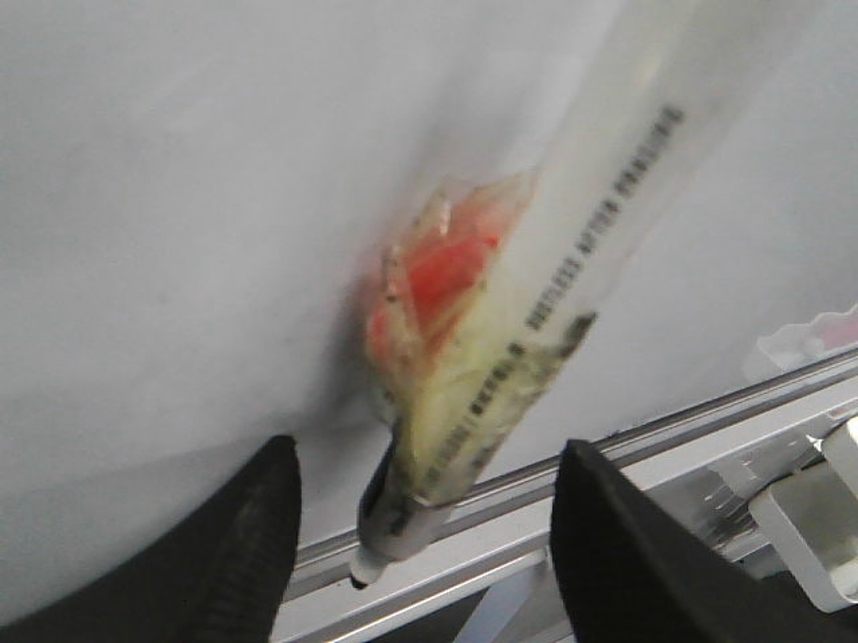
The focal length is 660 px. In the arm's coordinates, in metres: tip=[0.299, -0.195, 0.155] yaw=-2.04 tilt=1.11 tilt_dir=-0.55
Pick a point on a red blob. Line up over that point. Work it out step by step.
Red blob: at (443, 276)
Spot straight below the gripper: (427, 482)
Offset right in the picture ~ -0.007 m, after correcting for the viewing angle (in raw pixels, the point is right of the landing spot)
Offset up in the picture ~ 0.008 m
Picture right, in the arm's axes = (cos(yaw), sin(yaw)) = (cos(-2.04), sin(-2.04)) = (-0.452, -0.892)
Picture up, in the arm's axes = (-sin(yaw), cos(yaw)) = (0.892, -0.452)
Move = offset right * picture right + offset up * picture up = -0.007 * (-0.452, -0.892) + 0.008 * (0.892, -0.452) = (0.010, 0.003) m
New position = tip + move = (0.299, -0.195) + (0.010, 0.003) = (0.309, -0.192) m
Distance to move = sqrt(0.010**2 + 0.003**2) = 0.010 m
Lined up already (within 0.02 m)? 0.010 < 0.02, so yes
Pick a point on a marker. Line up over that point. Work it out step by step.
Marker: at (589, 227)
Spot straight below the gripper: (427, 482)
Offset right in the picture ~ 0.004 m
Offset up in the picture ~ -0.003 m
Picture right, in the arm's axes = (cos(yaw), sin(yaw)) = (cos(-2.04), sin(-2.04)) = (-0.452, -0.892)
Picture up, in the arm's axes = (-sin(yaw), cos(yaw)) = (0.892, -0.452)
Move = offset right * picture right + offset up * picture up = 0.004 * (-0.452, -0.892) + (-0.003) * (0.892, -0.452) = (-0.004, -0.002) m
New position = tip + move = (0.299, -0.195) + (-0.004, -0.002) = (0.295, -0.197) m
Distance to move = sqrt((-0.004)**2 + (-0.002)**2) = 0.004 m
Lined up already (within 0.02 m)? 0.004 < 0.02, so yes
